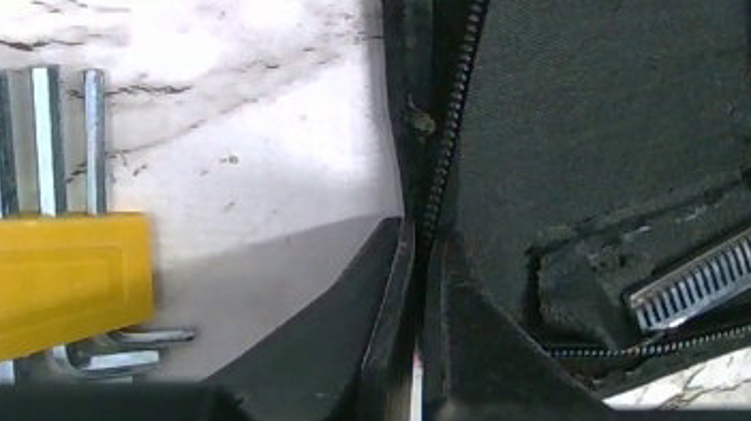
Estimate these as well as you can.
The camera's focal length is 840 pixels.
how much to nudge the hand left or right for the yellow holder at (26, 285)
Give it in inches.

left 2.2

